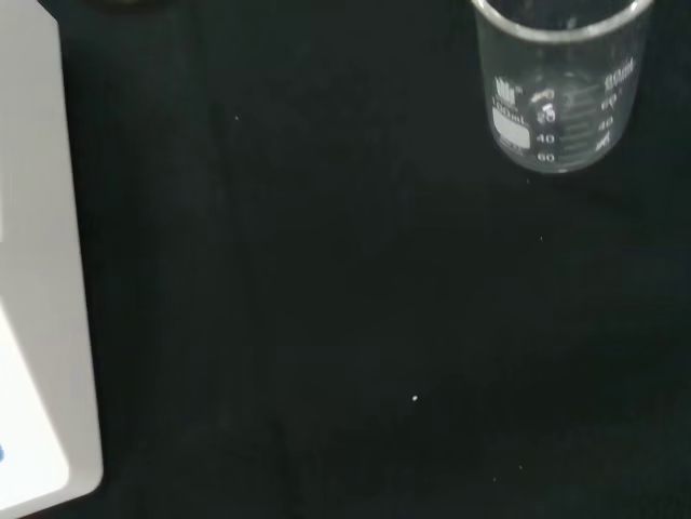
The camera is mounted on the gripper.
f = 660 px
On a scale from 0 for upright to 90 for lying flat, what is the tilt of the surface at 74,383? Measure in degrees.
5°
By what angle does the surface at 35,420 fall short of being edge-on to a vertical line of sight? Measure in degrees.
61°
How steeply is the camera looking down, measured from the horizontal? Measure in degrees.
63°
